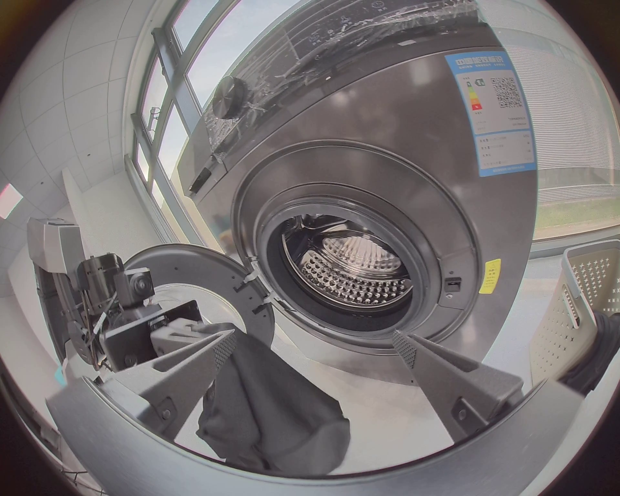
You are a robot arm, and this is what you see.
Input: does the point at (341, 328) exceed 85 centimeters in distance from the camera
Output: No
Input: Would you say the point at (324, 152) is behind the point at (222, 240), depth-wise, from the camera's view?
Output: No
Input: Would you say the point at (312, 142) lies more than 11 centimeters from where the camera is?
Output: Yes
